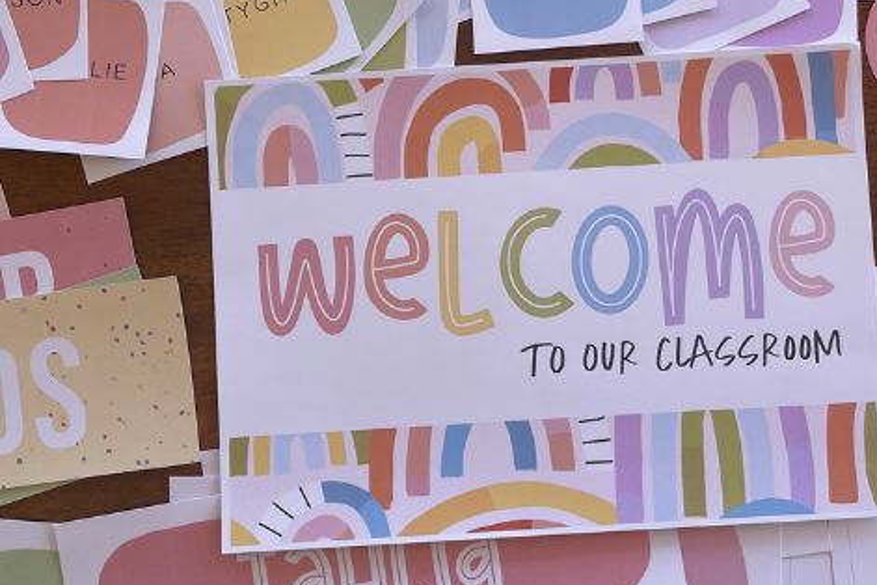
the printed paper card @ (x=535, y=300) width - 0.285 m
